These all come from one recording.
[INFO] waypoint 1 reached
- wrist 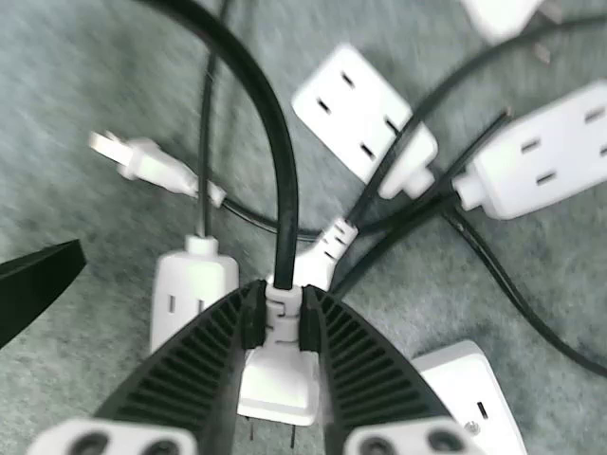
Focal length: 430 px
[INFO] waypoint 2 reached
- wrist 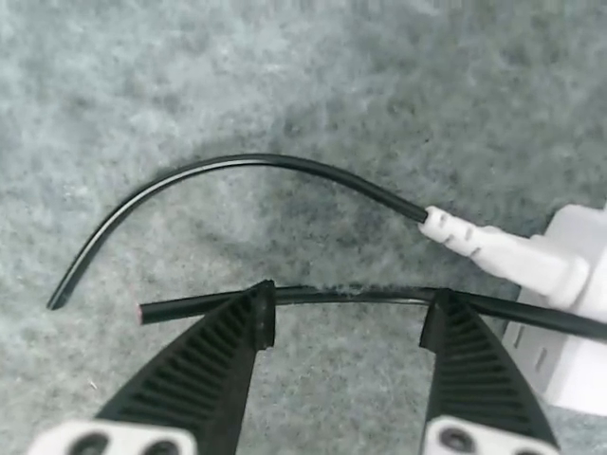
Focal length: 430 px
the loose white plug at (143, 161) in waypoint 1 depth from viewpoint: 6.5 inches.
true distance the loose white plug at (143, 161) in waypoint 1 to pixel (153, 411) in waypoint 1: 4.4 inches.
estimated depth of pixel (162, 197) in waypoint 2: 4.8 inches.
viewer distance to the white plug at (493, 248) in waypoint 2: 4.3 inches.
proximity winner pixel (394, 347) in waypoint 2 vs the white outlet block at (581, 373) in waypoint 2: The white outlet block at (581, 373) in waypoint 2.
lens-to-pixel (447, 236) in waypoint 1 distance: 6.7 inches.
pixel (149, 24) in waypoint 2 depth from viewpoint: 4.2 inches.
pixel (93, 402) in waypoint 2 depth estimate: 5.8 inches.
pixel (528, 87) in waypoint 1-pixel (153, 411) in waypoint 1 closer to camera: Pixel (153, 411) in waypoint 1.
